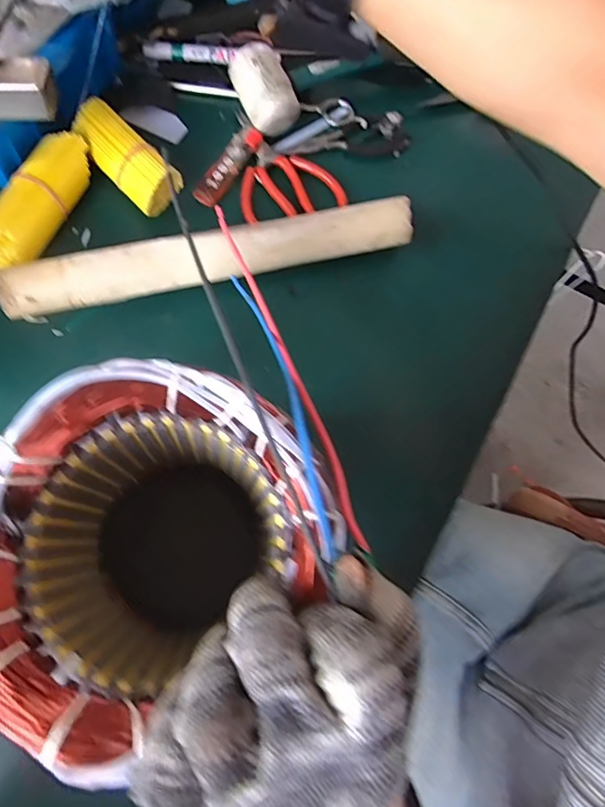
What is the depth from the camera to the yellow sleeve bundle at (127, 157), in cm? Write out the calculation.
Opposite edges: (79, 109), (170, 201)
Real size parallel to the image plane ≈ 11.7 cm
Size in the image = √((170 - 79)² + (201 - 109)²) = 129 px
Focal length ≈ 470 px
Depth = focal length × real size / size in the image = 470 × 11.7 / 129 = 42.6 cm
